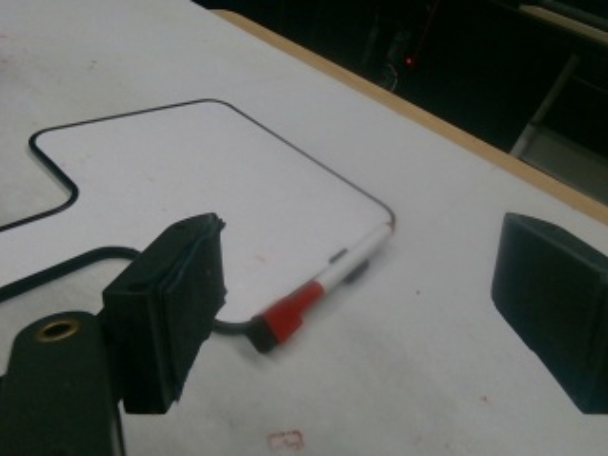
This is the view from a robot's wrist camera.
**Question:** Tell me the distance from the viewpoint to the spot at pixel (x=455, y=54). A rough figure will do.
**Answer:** roughly 171 centimetres

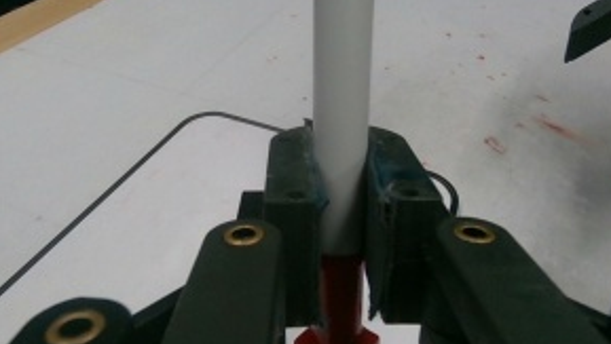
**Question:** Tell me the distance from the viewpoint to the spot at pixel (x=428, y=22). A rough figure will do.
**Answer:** roughly 38 centimetres

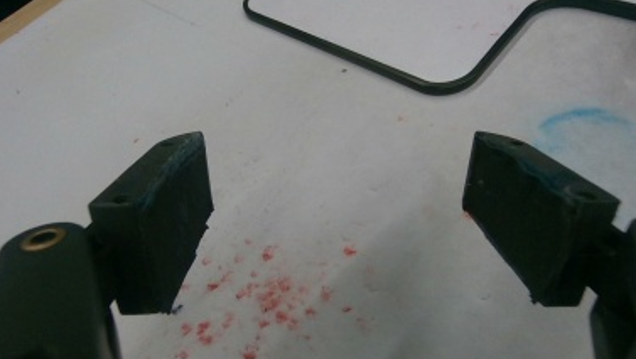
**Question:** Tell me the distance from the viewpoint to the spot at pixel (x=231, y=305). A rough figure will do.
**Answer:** roughly 14 centimetres

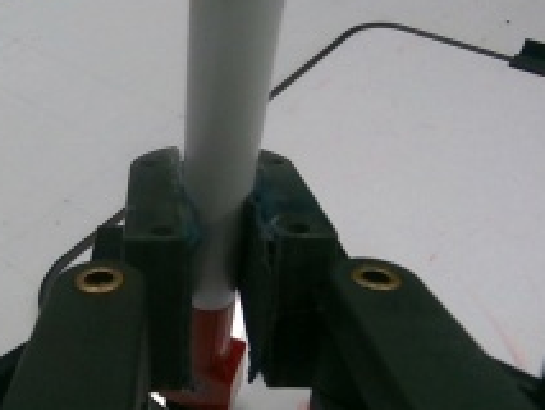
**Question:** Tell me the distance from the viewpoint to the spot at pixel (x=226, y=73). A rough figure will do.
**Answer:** roughly 8 centimetres

